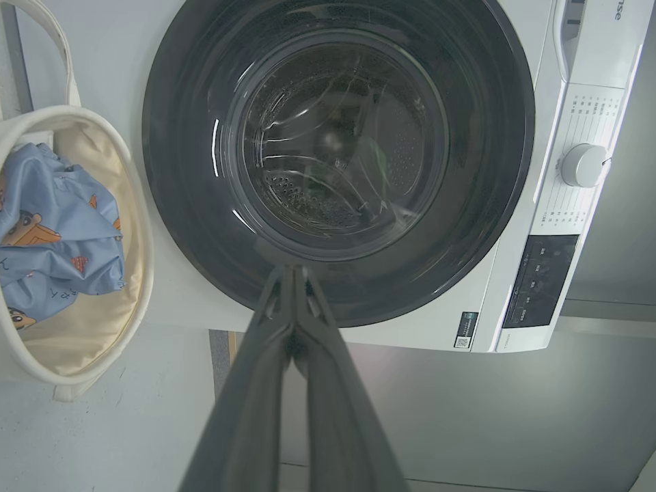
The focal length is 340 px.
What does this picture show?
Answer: A gripper points toward the round, dark-rimmed door of a white front-loading machine, with a cream basket holding blue patterned fabric off to the left.
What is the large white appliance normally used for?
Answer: Washing clothes
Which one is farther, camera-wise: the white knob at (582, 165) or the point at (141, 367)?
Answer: The point at (141, 367)
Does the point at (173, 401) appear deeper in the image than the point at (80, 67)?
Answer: Yes
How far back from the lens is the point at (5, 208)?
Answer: 24.1 centimetres
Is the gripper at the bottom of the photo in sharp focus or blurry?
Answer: Somewhat blurry
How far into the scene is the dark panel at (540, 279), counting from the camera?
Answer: 51.8 centimetres
